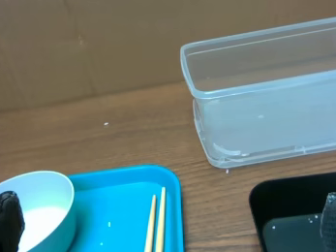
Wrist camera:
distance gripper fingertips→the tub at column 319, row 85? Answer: It measures 29.6 centimetres.
